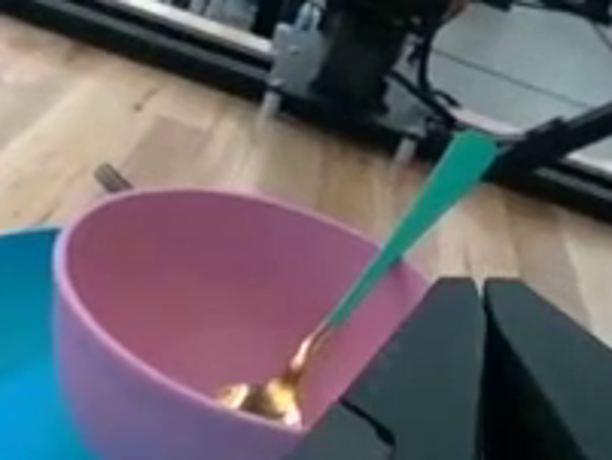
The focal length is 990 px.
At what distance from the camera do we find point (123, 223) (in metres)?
0.37

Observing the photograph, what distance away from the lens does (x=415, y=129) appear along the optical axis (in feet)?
2.54

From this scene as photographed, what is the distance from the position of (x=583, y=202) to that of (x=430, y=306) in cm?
72.1

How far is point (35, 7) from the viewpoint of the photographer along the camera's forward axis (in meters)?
0.77

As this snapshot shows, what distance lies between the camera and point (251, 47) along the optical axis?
836 millimetres

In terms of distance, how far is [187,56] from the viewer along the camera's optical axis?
0.77 m

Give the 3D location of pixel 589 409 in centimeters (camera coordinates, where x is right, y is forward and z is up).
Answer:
(2.1, 7.3, -1.3)

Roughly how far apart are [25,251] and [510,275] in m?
0.32

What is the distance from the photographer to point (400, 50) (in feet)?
2.48

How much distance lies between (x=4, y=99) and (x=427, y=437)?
598mm

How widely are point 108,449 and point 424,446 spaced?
0.26 meters

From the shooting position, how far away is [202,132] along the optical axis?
68.3cm

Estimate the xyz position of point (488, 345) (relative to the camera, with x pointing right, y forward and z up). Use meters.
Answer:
(0.016, 0.088, -0.010)

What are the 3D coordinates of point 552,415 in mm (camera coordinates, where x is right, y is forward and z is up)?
(19, 74, -14)

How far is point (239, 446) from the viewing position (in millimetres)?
288

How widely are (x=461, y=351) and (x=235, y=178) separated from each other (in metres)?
0.55

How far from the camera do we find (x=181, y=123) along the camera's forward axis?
2.260 ft
